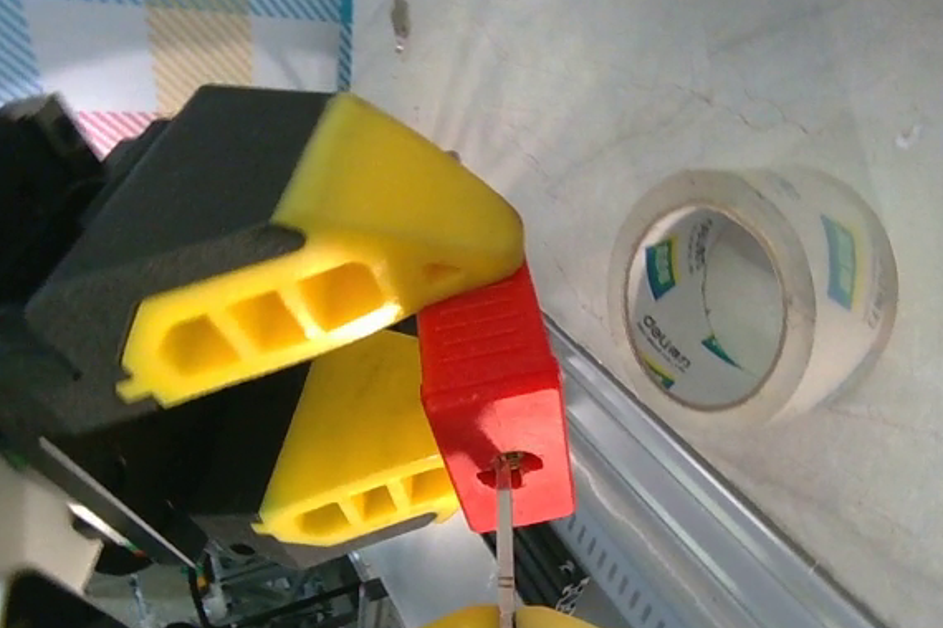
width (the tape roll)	10.8 centimeters
